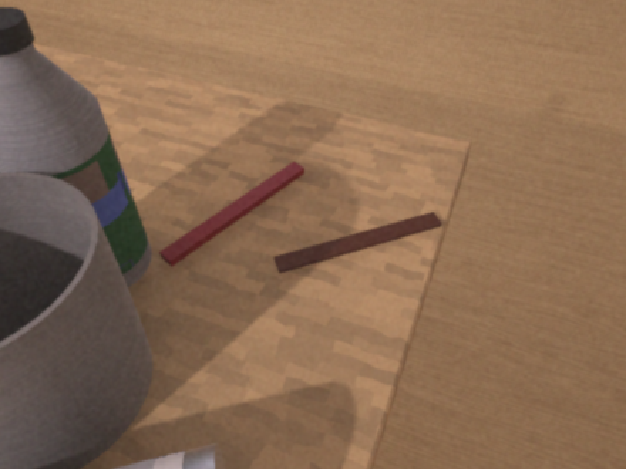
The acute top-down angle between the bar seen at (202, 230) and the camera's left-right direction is 47 deg.
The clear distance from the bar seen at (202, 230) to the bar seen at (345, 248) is 0.054 metres.
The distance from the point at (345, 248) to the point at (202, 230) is 0.115 metres.
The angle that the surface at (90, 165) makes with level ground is 90 deg.
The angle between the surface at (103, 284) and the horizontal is 90 deg.
